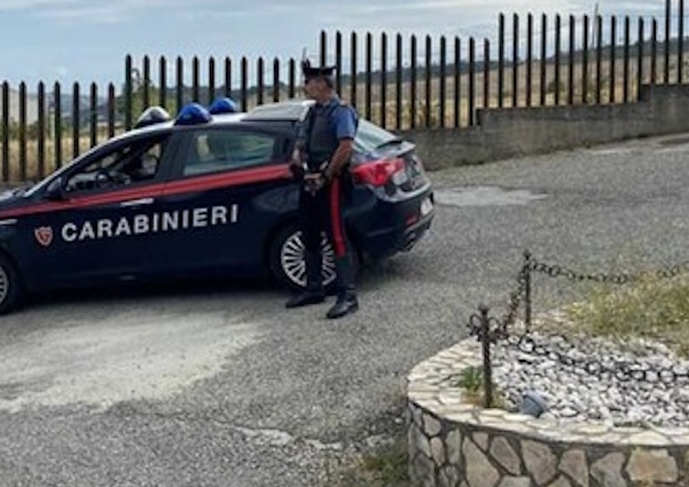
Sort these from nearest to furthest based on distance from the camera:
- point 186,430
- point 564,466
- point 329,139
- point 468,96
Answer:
point 564,466 → point 186,430 → point 329,139 → point 468,96

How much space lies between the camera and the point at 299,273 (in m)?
9.57

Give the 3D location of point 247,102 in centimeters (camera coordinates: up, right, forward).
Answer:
(184, -127, 1620)

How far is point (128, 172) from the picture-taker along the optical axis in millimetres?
9907

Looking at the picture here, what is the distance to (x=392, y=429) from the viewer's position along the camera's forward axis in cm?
630

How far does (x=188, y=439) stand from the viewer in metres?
6.53

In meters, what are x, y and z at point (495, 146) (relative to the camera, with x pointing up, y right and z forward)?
(1.36, 2.11, 17.28)

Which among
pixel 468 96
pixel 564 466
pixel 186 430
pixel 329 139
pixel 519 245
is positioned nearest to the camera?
pixel 564 466

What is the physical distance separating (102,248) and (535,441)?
18.6 ft

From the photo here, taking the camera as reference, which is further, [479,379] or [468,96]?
[468,96]

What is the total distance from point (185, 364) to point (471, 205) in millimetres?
6156

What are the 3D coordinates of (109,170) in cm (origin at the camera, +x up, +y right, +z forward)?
(59, -188, 995)

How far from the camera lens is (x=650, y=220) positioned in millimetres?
11337

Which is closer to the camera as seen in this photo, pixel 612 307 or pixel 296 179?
pixel 612 307

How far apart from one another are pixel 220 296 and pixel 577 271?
2830mm

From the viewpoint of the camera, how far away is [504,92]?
699 inches

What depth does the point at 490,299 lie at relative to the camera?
8.82m

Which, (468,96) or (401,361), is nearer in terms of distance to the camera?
(401,361)

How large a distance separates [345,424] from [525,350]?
101 centimetres

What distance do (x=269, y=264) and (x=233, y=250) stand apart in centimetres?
31

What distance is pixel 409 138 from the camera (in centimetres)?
1682

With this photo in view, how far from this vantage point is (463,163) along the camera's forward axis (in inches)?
675

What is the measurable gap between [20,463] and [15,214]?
404 cm
